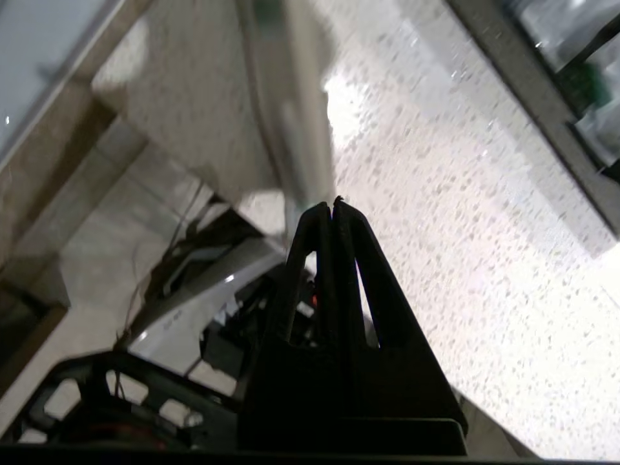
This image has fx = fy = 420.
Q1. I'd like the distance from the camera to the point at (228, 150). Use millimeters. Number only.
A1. 241

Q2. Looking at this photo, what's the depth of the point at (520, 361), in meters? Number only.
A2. 0.324

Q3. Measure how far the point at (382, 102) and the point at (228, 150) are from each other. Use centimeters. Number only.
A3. 9.1

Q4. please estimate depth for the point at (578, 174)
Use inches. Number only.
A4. 10.5

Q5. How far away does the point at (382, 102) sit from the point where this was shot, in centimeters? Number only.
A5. 24.0

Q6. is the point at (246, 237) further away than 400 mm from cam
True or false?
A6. True.

